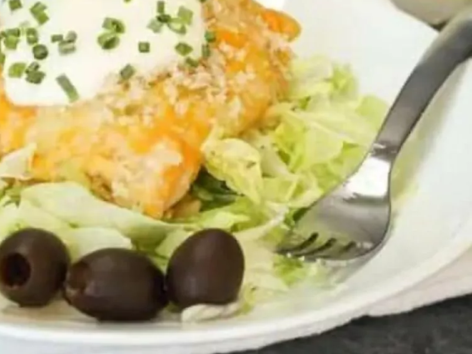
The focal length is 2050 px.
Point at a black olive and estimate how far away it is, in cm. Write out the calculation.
Location: (115, 286)
Opposite edges: (65, 279), (164, 293)
Size in the image = sqrt((164 - 65)^2 + (293 - 279)^2) = 100 px
Real size ≈ 2.6 cm
Distance from the camera = focal length * real size / size in the image = 2050 * 2.6 / 100 = 53.3 cm
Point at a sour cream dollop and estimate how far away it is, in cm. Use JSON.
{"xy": [94, 32], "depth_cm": 59.2}
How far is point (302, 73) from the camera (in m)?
0.639
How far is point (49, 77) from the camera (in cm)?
58.6
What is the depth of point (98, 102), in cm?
58.0
